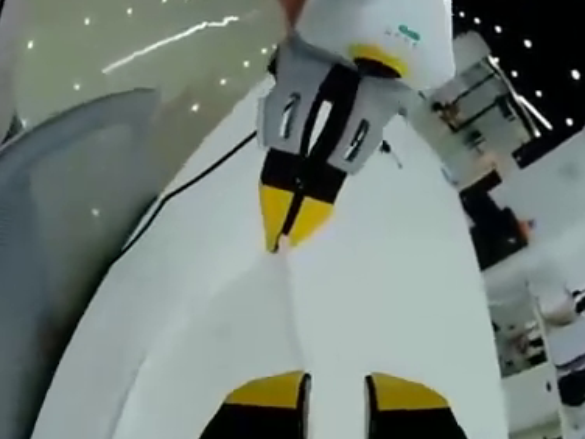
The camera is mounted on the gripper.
Operator: Judging by depth only, is the spot at (503,343) nearer to the viewer than the bag at pixel (255,327)?
Robot: no
Operator: The spot at (212,69) — depth (feet)?
Robot: 8.4
Operator: Camera-wise, the spot at (385,179) or the spot at (181,67), which is closer?
Robot: spot at (385,179)
Operator: Estimate the camera's range to the spot at (551,159). Report lengths in feet.
Robot: 8.5
Operator: Given 3 ft, is the spot at (559,330) nearer the camera than that?
Robot: no
Operator: What distance is the spot at (553,417) from the camera at (feet)?
Robot: 4.6
